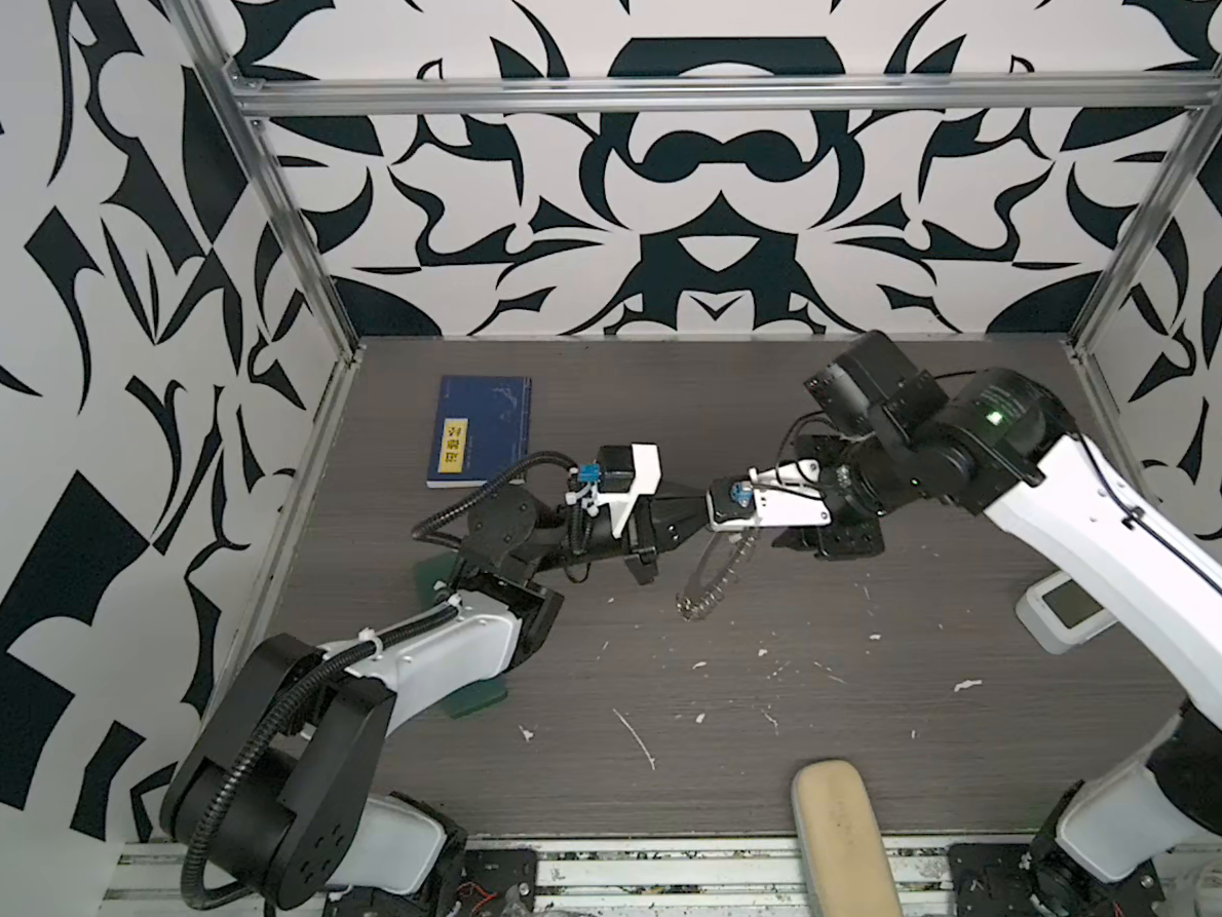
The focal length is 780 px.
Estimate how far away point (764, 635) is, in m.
0.92
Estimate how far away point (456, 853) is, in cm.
66.4
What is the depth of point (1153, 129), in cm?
100.8
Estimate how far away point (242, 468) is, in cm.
100.1
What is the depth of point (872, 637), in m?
0.92
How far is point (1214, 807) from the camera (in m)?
0.46
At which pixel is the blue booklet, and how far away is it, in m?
(482, 429), 1.103 m
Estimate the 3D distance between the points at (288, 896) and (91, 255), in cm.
62.7
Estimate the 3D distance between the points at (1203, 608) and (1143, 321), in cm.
83.7
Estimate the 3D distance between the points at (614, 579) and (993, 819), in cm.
48.8
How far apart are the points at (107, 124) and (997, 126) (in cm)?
100.5
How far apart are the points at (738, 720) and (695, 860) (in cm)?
14.4
